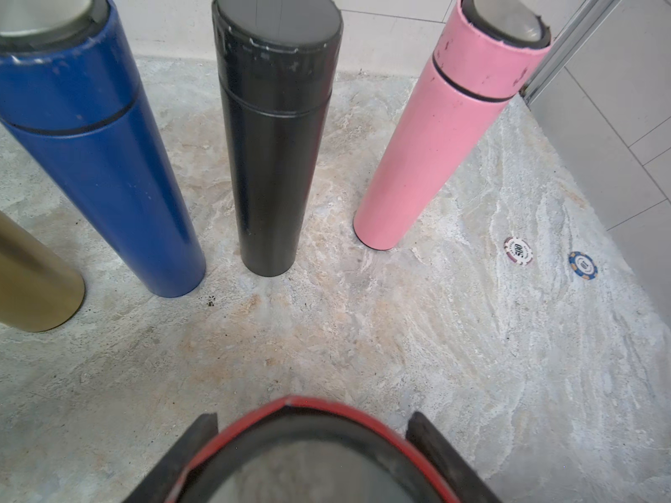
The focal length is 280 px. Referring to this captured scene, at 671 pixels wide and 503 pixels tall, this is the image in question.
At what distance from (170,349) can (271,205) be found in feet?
0.546

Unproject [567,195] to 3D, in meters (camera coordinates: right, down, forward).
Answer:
(0.366, -0.083, 0.487)

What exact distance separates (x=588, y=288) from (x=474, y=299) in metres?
0.176

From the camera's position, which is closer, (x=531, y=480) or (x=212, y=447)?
(x=212, y=447)

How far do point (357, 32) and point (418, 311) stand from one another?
0.444m

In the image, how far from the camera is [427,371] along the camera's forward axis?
302 millimetres

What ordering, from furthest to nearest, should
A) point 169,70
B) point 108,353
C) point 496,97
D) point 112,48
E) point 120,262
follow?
point 169,70, point 120,262, point 108,353, point 496,97, point 112,48

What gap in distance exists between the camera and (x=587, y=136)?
0.548 meters

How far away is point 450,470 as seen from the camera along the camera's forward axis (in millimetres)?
66

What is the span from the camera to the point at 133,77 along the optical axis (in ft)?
0.420

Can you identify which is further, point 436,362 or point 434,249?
point 434,249

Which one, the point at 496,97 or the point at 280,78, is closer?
the point at 280,78

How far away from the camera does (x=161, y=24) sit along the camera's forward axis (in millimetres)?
416

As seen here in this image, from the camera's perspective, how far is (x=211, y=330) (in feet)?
0.874

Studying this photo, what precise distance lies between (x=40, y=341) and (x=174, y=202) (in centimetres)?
19.0

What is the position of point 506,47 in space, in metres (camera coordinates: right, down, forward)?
(0.097, -0.109, 0.175)

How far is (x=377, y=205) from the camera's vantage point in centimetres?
30.5

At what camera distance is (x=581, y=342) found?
0.365 meters

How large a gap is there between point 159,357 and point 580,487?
1.386 feet

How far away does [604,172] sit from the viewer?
524 millimetres

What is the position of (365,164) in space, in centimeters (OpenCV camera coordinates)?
(4.1, -11.7, 41.8)

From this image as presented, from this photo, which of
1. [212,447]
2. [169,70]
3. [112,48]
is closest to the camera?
[212,447]

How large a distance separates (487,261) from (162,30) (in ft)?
1.878
